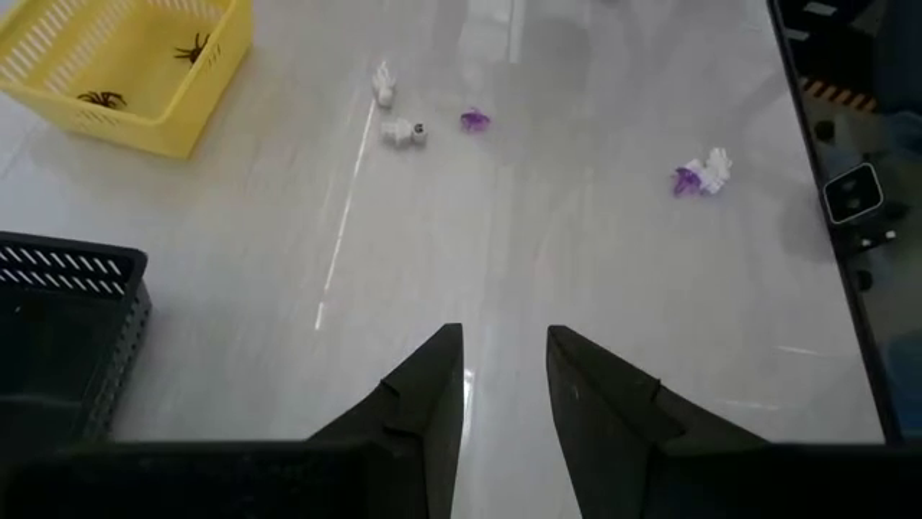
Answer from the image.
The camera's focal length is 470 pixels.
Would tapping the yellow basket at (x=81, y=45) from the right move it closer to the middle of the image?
no
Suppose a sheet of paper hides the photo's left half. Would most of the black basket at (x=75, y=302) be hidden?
yes
